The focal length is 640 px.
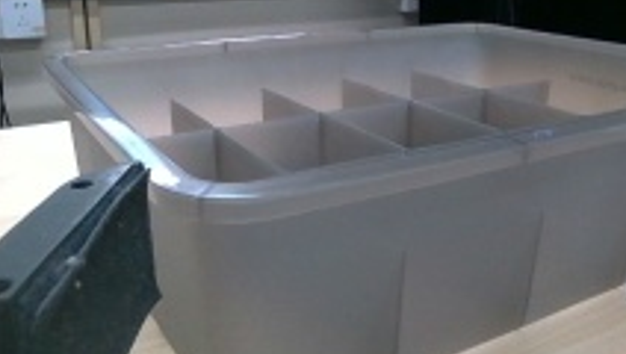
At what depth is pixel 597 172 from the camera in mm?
222

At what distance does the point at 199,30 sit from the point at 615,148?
48.89 inches

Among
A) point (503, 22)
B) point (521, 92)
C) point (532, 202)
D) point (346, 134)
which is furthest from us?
point (503, 22)

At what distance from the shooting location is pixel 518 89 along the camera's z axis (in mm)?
421

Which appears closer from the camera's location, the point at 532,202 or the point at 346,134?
the point at 532,202

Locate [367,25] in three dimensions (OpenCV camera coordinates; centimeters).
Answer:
(13.1, -36.3, 151.4)

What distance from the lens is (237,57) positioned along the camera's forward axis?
0.39m

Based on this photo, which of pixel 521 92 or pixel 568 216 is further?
pixel 521 92

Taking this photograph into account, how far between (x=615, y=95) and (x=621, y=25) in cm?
102.0

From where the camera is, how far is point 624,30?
1250 millimetres

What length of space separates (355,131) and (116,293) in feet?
0.76

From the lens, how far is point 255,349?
177 mm

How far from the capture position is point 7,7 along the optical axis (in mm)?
1260

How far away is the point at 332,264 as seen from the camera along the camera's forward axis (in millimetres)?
176

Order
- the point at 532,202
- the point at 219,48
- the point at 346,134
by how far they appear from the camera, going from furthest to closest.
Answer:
1. the point at 219,48
2. the point at 346,134
3. the point at 532,202

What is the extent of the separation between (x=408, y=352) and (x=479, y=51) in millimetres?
312

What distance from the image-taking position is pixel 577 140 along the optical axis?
198 millimetres

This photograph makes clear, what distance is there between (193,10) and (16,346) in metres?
1.36

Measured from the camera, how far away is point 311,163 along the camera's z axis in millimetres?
339

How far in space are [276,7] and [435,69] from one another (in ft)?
3.33

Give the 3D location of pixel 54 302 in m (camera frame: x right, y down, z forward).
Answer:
(-0.027, 0.013, 0.069)

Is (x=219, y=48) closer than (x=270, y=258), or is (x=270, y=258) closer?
(x=270, y=258)

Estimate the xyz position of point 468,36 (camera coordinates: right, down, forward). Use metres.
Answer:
(0.114, -0.103, 0.463)
